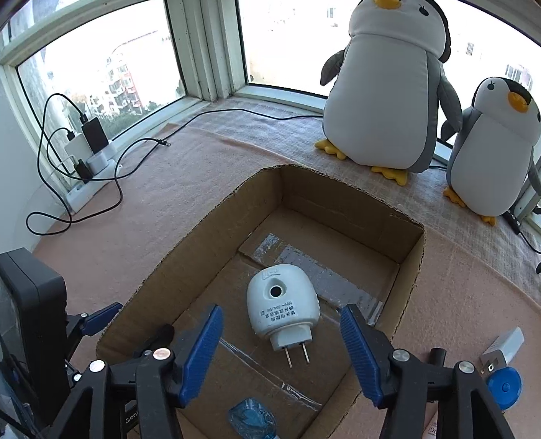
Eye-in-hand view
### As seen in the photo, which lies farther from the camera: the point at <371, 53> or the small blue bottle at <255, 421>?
The point at <371, 53>

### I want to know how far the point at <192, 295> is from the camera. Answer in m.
0.212 m

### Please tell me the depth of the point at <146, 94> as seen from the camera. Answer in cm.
45.1 cm

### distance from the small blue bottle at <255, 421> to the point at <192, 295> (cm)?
13.0 cm

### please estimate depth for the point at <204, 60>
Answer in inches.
18.1 in

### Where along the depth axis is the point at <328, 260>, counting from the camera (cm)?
22.7 cm

